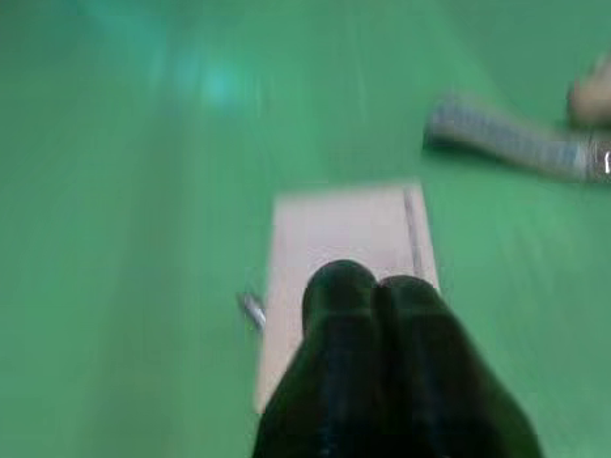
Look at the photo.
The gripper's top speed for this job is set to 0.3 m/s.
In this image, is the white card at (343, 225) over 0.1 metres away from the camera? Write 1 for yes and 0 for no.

1

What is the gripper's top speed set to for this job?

The gripper's top speed is set to 0.3 m/s.

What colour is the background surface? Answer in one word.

Green

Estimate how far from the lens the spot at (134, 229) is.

0.212 metres.

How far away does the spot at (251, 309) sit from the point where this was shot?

0.175 metres.

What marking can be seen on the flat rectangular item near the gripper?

It has a thin dark line running along near its right edge.

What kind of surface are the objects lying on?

They are lying on a smooth, plain surface that looks slightly shiny.

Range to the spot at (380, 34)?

0.274 metres.

